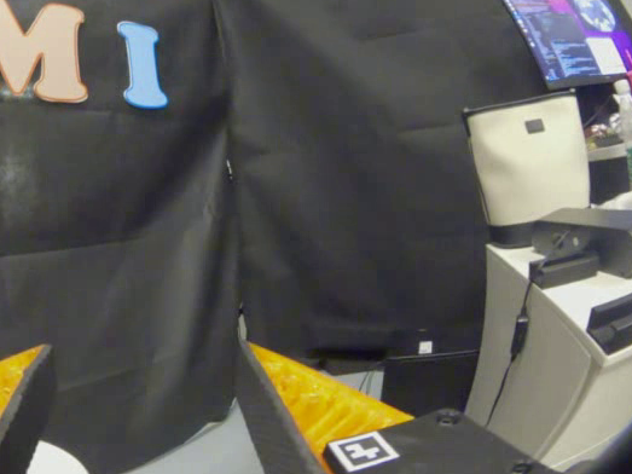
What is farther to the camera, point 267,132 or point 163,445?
point 267,132

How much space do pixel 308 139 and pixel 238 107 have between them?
0.28 m

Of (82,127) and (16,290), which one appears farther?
(82,127)

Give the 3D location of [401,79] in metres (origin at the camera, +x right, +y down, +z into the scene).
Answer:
(0.297, -0.512, 1.099)

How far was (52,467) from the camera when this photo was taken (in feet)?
0.94

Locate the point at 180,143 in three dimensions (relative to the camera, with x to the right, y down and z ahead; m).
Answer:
(-0.356, -0.291, 0.992)

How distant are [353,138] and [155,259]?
691 millimetres

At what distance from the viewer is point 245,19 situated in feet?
3.91

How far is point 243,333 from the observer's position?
1303 mm

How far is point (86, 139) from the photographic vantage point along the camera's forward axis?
73.5 cm

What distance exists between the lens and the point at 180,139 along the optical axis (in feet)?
3.25

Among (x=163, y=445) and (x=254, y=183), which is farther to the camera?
(x=254, y=183)

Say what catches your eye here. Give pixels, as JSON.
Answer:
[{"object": "lit monitor", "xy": [568, 32]}, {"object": "white tabletop", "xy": [592, 298]}]

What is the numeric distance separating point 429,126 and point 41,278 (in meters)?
1.09

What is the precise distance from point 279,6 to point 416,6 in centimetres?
48.1

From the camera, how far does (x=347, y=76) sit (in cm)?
113.7

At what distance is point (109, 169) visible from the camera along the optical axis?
79.2 centimetres

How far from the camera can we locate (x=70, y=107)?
2.277 feet
